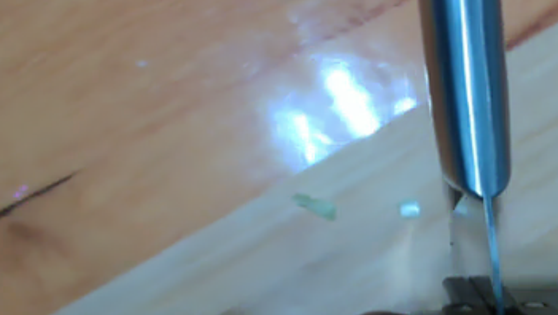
depth of point column 350, row 45 (inches) ... 13
depth of point column 525, row 228 (inches) ... 12
sensor-to-point column 150, row 171 distance (inches) ... 14
lens-to-point column 169, row 140 distance (inches) ... 14
